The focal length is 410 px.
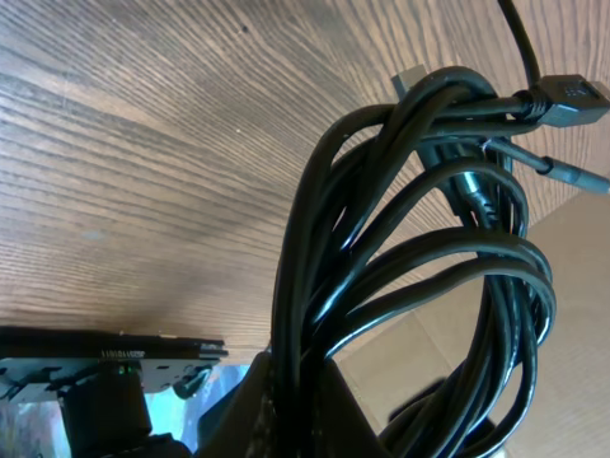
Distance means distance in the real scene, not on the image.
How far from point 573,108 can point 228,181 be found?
0.699 feet

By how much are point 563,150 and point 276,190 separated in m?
0.409

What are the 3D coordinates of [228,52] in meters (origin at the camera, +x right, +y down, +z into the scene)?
(-0.040, -0.092, 0.216)

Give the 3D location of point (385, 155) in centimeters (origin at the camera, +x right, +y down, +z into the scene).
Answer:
(1.9, -1.7, 9.6)

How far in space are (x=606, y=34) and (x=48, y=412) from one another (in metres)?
1.649

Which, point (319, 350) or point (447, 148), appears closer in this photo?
point (319, 350)

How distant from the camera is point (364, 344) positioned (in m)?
0.818

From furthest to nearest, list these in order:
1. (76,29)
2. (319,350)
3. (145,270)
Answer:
(145,270) → (76,29) → (319,350)

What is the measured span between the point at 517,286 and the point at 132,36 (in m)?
0.190

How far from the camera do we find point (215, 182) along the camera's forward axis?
0.287 metres

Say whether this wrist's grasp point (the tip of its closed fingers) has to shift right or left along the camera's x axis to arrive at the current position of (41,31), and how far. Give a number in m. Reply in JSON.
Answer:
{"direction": "left", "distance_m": 0.109}

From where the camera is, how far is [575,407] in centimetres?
62.0

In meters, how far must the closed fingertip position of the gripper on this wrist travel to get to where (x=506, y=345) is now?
0.069

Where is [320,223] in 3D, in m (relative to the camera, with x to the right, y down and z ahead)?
(0.003, -0.001, 0.093)

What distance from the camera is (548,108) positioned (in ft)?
0.407

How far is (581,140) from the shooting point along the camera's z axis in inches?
20.67

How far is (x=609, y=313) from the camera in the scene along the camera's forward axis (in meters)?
0.626

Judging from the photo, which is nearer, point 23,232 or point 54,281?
point 23,232

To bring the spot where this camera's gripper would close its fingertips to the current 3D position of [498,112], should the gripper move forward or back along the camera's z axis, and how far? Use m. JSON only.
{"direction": "forward", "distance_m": 0.023}

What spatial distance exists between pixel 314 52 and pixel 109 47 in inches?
4.35

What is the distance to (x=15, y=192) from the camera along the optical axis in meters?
0.222

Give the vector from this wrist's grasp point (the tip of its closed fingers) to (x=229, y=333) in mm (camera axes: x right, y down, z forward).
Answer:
(-88, 90, 394)

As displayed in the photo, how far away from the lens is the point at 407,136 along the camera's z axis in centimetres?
9.7

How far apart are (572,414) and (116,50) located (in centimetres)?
74.5

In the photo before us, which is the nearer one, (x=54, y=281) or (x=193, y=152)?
(x=193, y=152)

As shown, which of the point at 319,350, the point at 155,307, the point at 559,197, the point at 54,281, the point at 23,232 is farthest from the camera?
the point at 559,197

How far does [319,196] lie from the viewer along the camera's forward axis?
90 millimetres
